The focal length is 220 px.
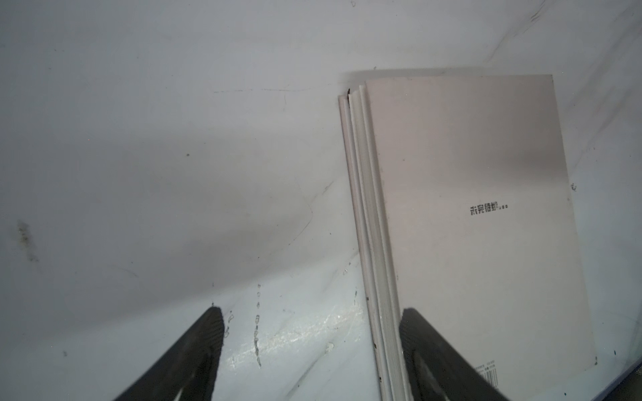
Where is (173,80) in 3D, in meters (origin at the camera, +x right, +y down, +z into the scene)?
(-0.089, -0.066, 0.138)

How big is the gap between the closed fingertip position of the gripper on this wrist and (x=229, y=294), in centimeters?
6.9

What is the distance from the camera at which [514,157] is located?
176 millimetres

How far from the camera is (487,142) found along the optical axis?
17.0 cm

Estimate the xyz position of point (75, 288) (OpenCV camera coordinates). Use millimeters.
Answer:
(-126, 45, 116)

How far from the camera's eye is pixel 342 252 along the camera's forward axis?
0.540 ft

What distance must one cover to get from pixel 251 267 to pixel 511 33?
0.35 m

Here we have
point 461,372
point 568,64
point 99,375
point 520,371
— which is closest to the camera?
point 461,372

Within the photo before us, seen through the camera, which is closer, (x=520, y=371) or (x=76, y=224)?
(x=76, y=224)

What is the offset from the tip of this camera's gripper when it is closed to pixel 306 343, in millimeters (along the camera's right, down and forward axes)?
(-8, 42, 55)

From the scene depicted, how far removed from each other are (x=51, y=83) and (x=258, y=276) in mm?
149

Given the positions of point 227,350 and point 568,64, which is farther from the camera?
point 568,64

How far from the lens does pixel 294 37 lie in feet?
0.54

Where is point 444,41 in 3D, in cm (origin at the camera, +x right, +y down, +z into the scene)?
(12.1, -13.8, 21.6)

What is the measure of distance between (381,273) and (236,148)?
127 mm

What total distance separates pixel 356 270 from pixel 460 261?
73mm

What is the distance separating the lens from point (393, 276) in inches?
5.78

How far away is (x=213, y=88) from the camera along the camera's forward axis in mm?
145

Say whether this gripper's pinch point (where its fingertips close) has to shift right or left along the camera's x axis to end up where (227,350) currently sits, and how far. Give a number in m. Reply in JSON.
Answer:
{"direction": "left", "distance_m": 0.054}

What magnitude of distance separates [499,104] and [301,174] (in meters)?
0.16

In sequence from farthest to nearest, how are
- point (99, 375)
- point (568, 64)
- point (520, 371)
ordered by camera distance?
point (568, 64) > point (520, 371) > point (99, 375)

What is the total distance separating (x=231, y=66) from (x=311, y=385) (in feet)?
0.67

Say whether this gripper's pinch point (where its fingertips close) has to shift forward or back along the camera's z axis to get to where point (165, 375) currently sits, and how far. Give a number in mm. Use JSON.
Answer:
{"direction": "back", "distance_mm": 33}

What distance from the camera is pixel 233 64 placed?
0.15 metres

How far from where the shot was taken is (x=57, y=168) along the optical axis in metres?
0.12

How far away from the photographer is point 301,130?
16.2cm

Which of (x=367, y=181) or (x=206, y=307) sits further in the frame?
(x=367, y=181)
